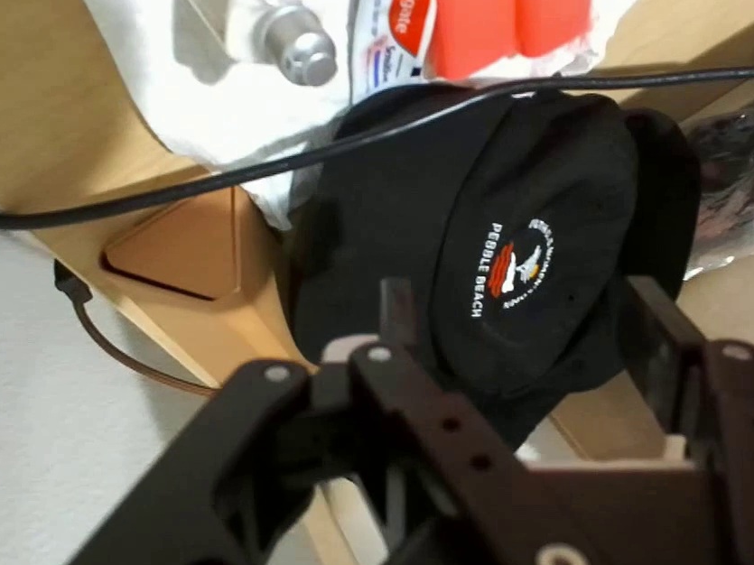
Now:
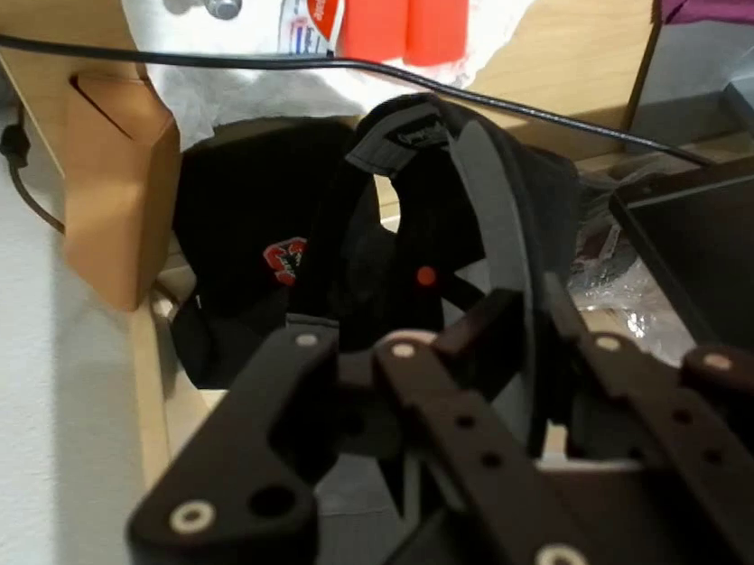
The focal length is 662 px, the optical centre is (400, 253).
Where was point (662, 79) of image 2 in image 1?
out of view
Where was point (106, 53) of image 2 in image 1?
[171, 194]
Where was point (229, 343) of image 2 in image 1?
hidden
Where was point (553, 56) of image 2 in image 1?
out of view
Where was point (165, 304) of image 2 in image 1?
hidden
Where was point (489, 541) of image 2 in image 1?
on the gripper
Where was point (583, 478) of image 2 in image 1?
on the gripper
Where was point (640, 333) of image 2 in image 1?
out of view
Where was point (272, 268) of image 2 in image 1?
hidden
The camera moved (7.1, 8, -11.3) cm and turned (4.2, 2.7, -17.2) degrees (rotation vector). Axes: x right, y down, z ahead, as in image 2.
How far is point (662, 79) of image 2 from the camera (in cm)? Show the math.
In image 1: out of view, so can't triangulate
Depth by eye ≈ 56.7 cm
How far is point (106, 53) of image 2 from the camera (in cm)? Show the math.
In image 1: (171, 194)
Lens distortion: small
Without the rotation = (171, 194) rotated by (-4.2, -2.7, 17.2) degrees = (159, 171)
Shift in y = 171 − 53 = 118 px
Pixels from centre = 171 − 253 = -82 px
Depth = (focal length × move down − pixels from centre × move ahead) ÷ shift = (662 × 8 − (-82) × (-11.3)) ÷ 118 = (5296 − 926.6) ÷ 118 = 4369.4 ÷ 118 = 37.0 cm
